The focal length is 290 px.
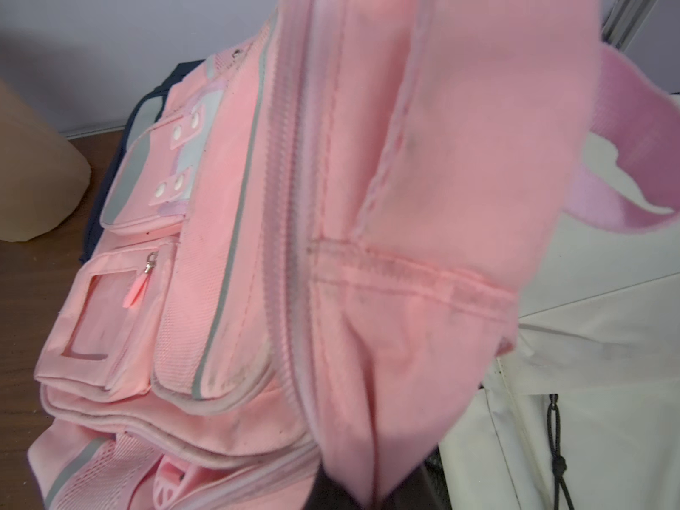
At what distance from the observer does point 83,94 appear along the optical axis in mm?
473

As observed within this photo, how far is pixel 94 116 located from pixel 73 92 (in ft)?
0.122

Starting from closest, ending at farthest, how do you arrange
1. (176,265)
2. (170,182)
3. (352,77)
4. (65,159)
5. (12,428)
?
(352,77), (176,265), (170,182), (12,428), (65,159)

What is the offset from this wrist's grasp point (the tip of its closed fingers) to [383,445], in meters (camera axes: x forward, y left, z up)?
(-0.029, -0.007, 0.008)

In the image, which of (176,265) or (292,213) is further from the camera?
(176,265)

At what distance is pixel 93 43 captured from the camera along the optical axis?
16.45 inches

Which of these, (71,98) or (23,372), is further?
(71,98)

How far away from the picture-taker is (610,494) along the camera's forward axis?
24.1 cm

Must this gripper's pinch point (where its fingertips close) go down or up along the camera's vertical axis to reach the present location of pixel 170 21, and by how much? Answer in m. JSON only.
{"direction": "up", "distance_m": 0.349}

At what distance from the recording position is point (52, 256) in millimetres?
414

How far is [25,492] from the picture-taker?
0.938 feet

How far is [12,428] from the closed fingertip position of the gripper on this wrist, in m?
0.430

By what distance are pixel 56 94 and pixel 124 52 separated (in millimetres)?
156

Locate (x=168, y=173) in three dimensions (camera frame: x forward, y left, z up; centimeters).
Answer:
(22.5, 13.3, 5.9)

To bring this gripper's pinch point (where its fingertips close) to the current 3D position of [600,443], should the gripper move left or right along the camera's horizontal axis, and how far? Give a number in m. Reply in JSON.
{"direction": "right", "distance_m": 0.238}

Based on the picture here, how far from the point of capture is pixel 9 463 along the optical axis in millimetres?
299

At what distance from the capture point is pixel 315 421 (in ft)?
0.220

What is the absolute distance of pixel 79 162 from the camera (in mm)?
433

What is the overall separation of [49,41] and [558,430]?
775 mm

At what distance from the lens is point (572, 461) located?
255 millimetres

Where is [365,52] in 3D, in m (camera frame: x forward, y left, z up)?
(0.059, -0.005, 0.039)

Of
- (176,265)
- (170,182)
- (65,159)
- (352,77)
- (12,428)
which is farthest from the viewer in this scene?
(65,159)

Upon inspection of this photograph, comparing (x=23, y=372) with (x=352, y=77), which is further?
(x=23, y=372)

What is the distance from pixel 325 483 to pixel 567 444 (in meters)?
0.315

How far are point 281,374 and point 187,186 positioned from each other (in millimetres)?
177

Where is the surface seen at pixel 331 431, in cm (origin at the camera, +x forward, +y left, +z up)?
(6.6, 0.2, -3.7)

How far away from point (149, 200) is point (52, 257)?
1.055 ft
